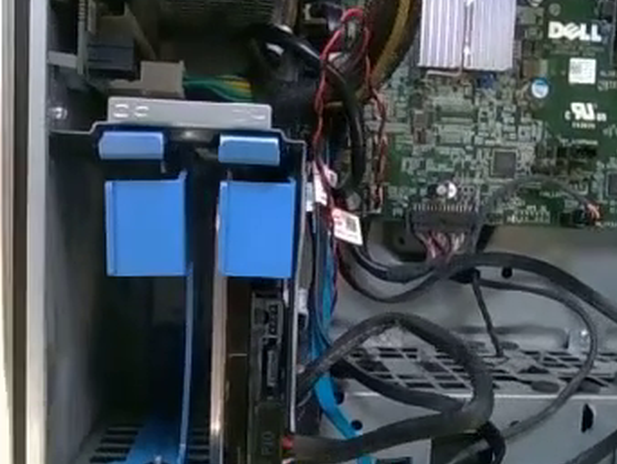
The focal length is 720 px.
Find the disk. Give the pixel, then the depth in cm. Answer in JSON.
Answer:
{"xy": [255, 372], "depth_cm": 20.3}

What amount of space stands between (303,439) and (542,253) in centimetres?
20.3

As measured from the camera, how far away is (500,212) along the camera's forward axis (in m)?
0.343

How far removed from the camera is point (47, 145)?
181 mm

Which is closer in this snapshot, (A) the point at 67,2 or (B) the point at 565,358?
(A) the point at 67,2

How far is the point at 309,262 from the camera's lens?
0.274 meters

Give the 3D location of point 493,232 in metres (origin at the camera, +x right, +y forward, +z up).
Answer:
(0.090, 0.353, 0.000)

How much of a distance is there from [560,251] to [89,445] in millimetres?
240

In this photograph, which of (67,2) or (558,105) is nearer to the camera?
(67,2)

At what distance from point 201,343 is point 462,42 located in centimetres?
18.8

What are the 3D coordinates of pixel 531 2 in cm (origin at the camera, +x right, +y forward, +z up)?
(10.3, 33.9, 10.6)

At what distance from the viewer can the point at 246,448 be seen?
0.203m

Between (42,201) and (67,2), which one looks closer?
(42,201)

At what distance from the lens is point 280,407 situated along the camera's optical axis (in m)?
0.199

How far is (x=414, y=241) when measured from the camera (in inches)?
13.43

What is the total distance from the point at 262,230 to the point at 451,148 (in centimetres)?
16.7

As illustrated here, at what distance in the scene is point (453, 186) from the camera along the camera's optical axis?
33.9 centimetres

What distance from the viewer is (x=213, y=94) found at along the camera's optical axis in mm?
262
